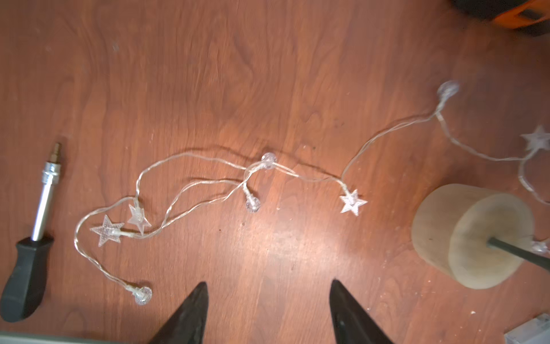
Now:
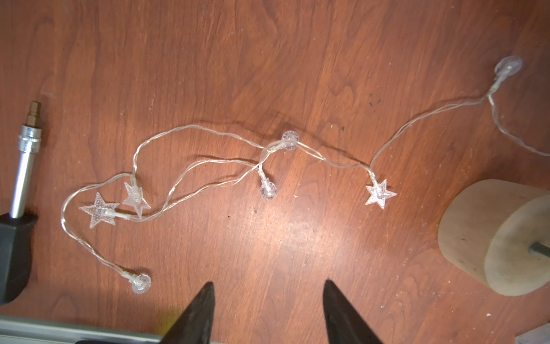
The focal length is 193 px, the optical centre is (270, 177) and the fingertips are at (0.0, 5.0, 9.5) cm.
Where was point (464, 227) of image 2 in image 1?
[430, 227]
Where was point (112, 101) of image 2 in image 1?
[119, 137]
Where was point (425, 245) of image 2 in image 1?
[401, 247]
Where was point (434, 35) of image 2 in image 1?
[383, 69]
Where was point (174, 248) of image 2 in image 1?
[172, 261]
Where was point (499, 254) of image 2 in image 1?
[460, 250]
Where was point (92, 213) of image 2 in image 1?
[101, 233]
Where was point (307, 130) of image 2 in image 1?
[283, 151]
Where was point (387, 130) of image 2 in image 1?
[353, 147]
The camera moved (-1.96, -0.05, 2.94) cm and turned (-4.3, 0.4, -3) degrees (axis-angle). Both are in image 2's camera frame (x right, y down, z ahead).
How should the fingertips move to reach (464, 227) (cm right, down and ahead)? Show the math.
Match in image 1: (430, 227)
Lens distortion: small
Without the rotation = (430, 227) rotated by (4.3, -0.4, 3) degrees = (423, 220)
Disparity in x = 423 - 464 = -41 px
Pixels from centre = 423 - 270 = 153 px
Depth = (focal length * move right - pixels from centre * move ahead) / disparity = (193 * (-1.96) - 153 * 2.94) / (-41) = (-378.28 - 449.82) / (-41) = -828.1 / (-41) = 20.2 cm
Right of the camera ≈ 20.3 cm
Down from the camera ≈ 4.9 cm
Offset = (right, down, depth) - fingertips = (20.3, 4.9, 20.2) - (0.0, 5.0, 9.5) = (20.3, -0.1, 10.7) cm
Is that point where the fingertips would close? no
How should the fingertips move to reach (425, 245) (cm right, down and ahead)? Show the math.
Match in image 1: (401, 247)
Lens distortion: small
Without the rotation = (401, 247) rotated by (4.3, -0.4, 3) degrees = (392, 237)
Disparity in x = 392 - 425 = -33 px
Pixels from centre = 392 - 270 = 122 px
Depth = (focal length * move right - pixels from centre * move ahead) / disparity = (193 * (-1.96) - 122 * 2.94) / (-33) = (-378.28 - 358.68) / (-33) = -736.96 / (-33) = 22.3 cm
Right of the camera ≈ 17.9 cm
Down from the camera ≈ 7.4 cm
Offset = (right, down, depth) - fingertips = (17.9, 7.4, 22.3) - (0.0, 5.0, 9.5) = (17.9, 2.4, 12.8) cm
Is that point where the fingertips would close? no
